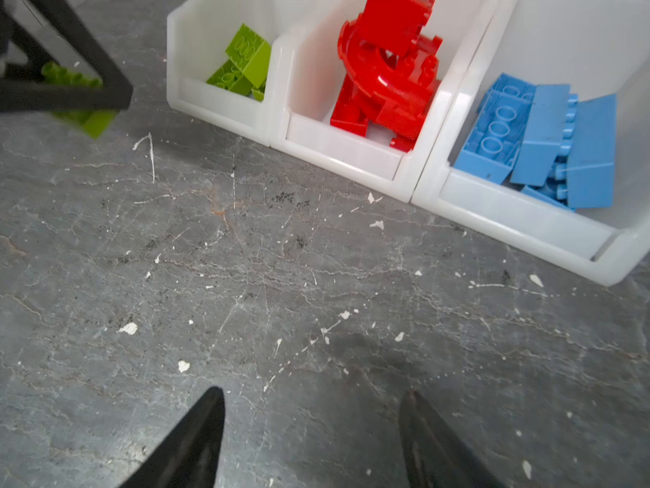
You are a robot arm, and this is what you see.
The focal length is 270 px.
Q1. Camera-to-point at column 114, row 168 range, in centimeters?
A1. 26.2 cm from the camera.

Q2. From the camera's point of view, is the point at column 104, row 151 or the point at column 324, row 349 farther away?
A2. The point at column 104, row 151 is the farther one.

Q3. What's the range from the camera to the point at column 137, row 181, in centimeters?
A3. Looks like 25.2 cm.

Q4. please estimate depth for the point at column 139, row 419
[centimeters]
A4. 16.7 cm or so.

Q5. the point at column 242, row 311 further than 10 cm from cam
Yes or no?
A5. yes

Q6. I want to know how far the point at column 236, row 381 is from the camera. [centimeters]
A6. 17.4 cm, roughly.

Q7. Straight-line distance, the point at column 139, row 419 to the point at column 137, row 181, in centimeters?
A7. I get 19.0 cm.

